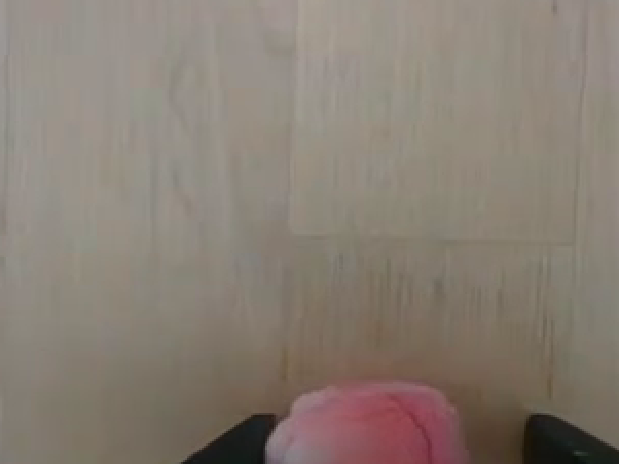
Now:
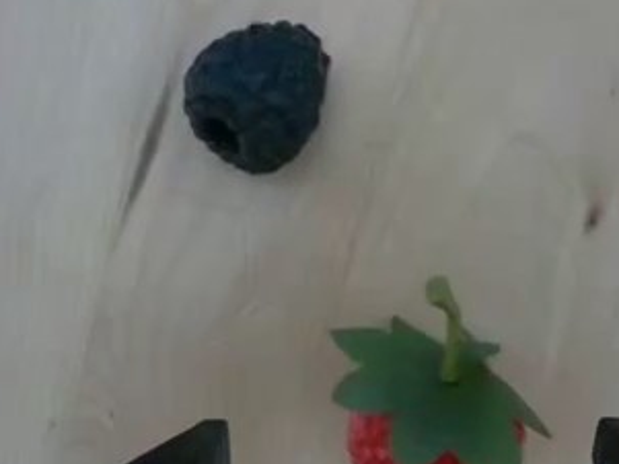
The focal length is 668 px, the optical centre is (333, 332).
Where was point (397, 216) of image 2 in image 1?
out of view
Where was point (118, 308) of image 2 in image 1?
out of view
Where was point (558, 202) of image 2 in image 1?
out of view
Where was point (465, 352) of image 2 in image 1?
out of view
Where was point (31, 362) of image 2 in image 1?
out of view
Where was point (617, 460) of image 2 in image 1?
on the gripper
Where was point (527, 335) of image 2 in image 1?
out of view
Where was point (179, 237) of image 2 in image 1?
out of view
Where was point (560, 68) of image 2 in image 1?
out of view
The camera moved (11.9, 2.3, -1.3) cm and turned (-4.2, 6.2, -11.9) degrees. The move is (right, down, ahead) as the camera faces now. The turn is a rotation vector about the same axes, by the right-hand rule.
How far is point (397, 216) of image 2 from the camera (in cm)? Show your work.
In image 1: out of view, so can't triangulate
Depth by eye ≈ 13.6 cm
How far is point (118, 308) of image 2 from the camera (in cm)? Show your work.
In image 1: out of view, so can't triangulate
Depth by eye ≈ 13.4 cm
